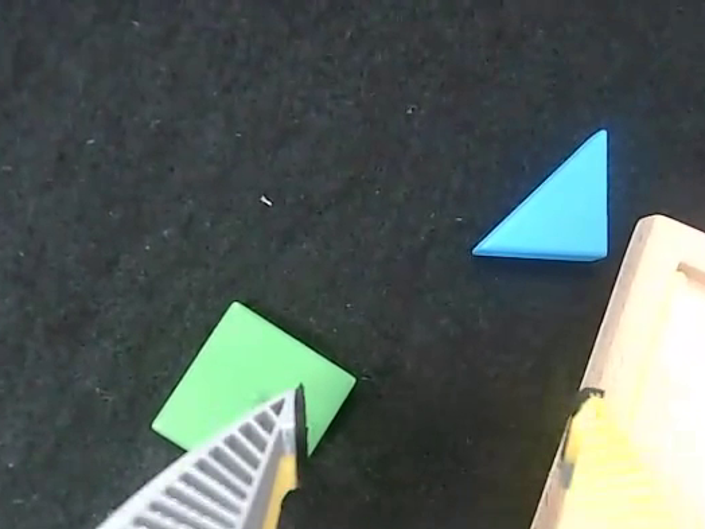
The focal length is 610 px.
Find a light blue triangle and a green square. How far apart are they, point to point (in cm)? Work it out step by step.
Light blue triangle: pixel (557, 207), depth ~ 16.0 cm
Green square: pixel (253, 376), depth ~ 14.5 cm
Gap across the image ~ 8.8 cm
Depth gap = 16.0 - 14.5 = 1.5 cm
Total distance = sqrt(gap across the image**2 + depth gap**2) = sqrt(8.8**2 + 1.5**2) = 8.9 cm
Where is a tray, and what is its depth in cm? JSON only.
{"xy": [612, 325], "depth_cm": 16.2}
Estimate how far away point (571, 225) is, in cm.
16.0
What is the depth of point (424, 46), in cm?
16.7
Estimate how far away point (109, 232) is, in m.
0.152
